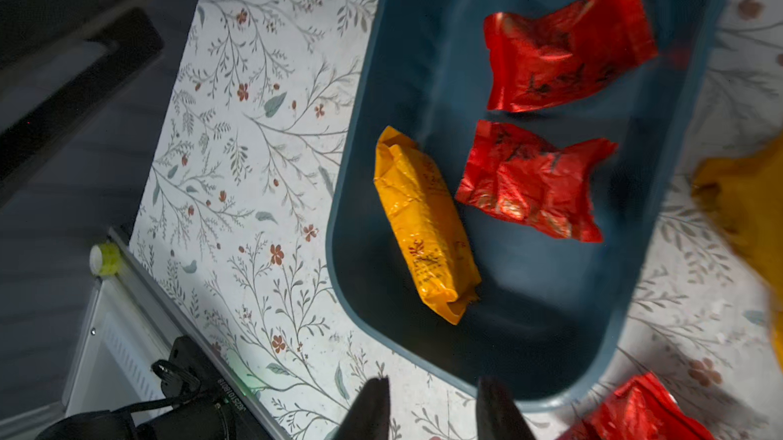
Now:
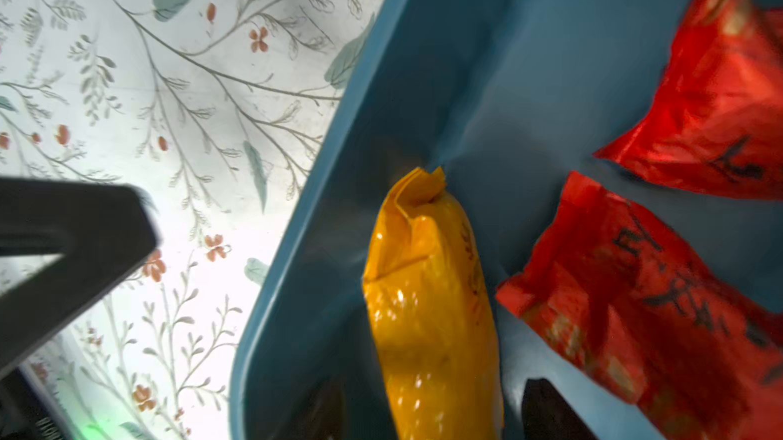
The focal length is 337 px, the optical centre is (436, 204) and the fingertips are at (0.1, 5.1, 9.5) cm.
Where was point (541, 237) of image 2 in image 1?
[467, 156]
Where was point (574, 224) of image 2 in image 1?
[483, 145]
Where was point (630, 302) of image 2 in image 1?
[503, 167]
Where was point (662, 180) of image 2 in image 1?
[519, 109]
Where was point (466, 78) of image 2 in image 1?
[419, 93]
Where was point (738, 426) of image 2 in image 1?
[548, 197]
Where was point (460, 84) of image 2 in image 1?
[416, 96]
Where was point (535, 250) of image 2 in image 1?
[465, 164]
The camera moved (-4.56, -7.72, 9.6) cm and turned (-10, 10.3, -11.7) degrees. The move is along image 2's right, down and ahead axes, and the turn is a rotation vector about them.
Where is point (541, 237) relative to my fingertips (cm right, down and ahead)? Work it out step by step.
Same point in image 1: (467, 156)
Lens distortion: small
With the camera's turn undone = (467, 156) rotated by (10, -10.3, 11.7) degrees = (422, 96)
Parallax in y = 96 - 237 = -141 px
Pixels from centre = 96 - 204 = -108 px
Depth = (focal length × move down - pixels from centre × move ahead) / parallax = (337 × (-7.72) - (-108) × 9.6) / (-141) = (-2601.64 - (-1036.8)) / (-141) = -1564.84 / (-141) = 11.1 cm
Right of the camera = (x - centre x) × depth / focal length = (541 - 436) × 11.1 / 337 = 3.5 cm
Down from the camera = (y - centre y) × depth / focal length = (237 - 204) × 11.1 / 337 = 1.1 cm
Offset = (right, down, depth) - fingertips = (3.5, 1.1, 11.1) - (0.1, 5.1, 9.5) = (3.4, -4.0, 1.6) cm
Would the fingertips close on that exact spot? no
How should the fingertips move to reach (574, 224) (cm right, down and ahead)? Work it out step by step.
Same point in image 1: (483, 145)
Lens distortion: small
With the camera's turn undone = (483, 145) rotated by (10, -10.3, 11.7) degrees = (441, 88)
Parallax in y = 88 - 224 = -136 px
Pixels from centre = 88 - 204 = -116 px
Depth = (focal length × move down - pixels from centre × move ahead) / parallax = (337 × (-7.72) - (-116) × 9.6) / (-136) = (-2601.64 - (-1113.6)) / (-136) = -1488.04 / (-136) = 10.9 cm
Right of the camera = (x - centre x) × depth / focal length = (574 - 436) × 10.9 / 337 = 4.5 cm
Down from the camera = (y - centre y) × depth / focal length = (224 - 204) × 10.9 / 337 = 0.6 cm
Offset = (right, down, depth) - fingertips = (4.5, 0.6, 10.9) - (0.1, 5.1, 9.5) = (4.4, -4.5, 1.4) cm
Would the fingertips close on that exact spot? no
